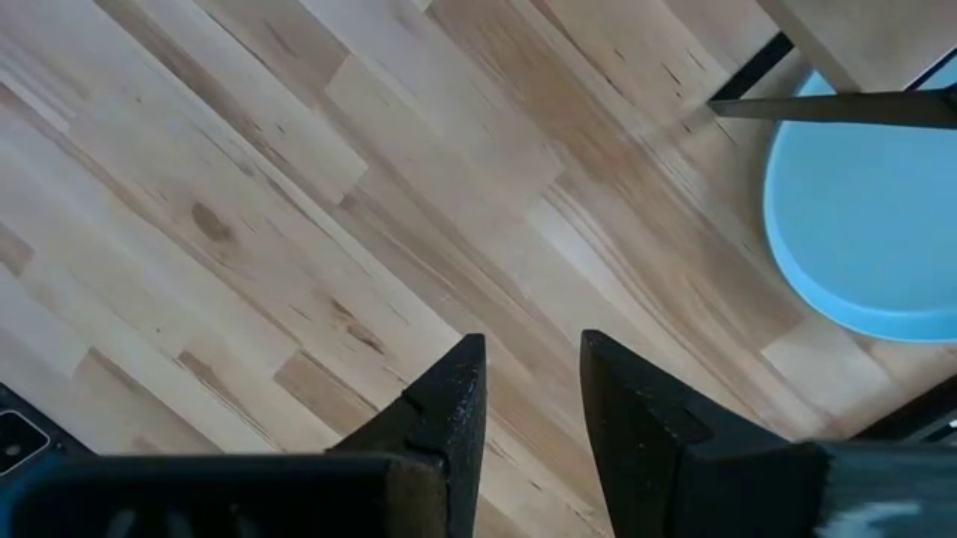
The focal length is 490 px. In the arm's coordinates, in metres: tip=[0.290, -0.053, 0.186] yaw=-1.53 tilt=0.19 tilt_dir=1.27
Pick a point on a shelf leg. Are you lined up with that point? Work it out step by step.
Shelf leg: at (838, 103)
Going straight down, the gripper lands at: (566, 209)
Offset right in the picture: about 0.079 m
Offset up in the picture: about 0.056 m
Picture right, in the arm's axes = (cos(yaw), sin(yaw)) = (cos(-1.53), sin(-1.53)) = (0.041, -0.999)
Picture up, in the arm's axes = (-sin(yaw), cos(yaw)) = (0.999, 0.041)
Move = offset right * picture right + offset up * picture up = 0.079 * (0.041, -0.999) + 0.056 * (0.999, 0.041) = (0.059, -0.077) m
Target = tip + move = (0.290, -0.053) + (0.059, -0.077) = (0.349, -0.130) m
Distance to move = sqrt(0.059^2 + (-0.077)^2) = 0.097 m
Lined up (within 0.02 m)? 0.097 >= 0.02, so no
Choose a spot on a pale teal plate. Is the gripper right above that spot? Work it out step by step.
Pale teal plate: at (866, 209)
Going straight down, the gripper lands at: (566, 209)
Offset right in the picture: about 0.165 m
Offset up in the picture: about 0.006 m
Picture right, in the arm's axes = (cos(yaw), sin(yaw)) = (cos(-1.53), sin(-1.53)) = (0.041, -0.999)
Picture up, in the arm's axes = (-sin(yaw), cos(yaw)) = (0.999, 0.041)
Move = offset right * picture right + offset up * picture up = 0.165 * (0.041, -0.999) + 0.006 * (0.999, 0.041) = (0.013, -0.165) m
Target = tip + move = (0.290, -0.053) + (0.013, -0.165) = (0.303, -0.218) m
Distance to move = sqrt(0.013^2 + (-0.165)^2) = 0.166 m
Lined up (within 0.02 m)? 0.166 >= 0.02, so no
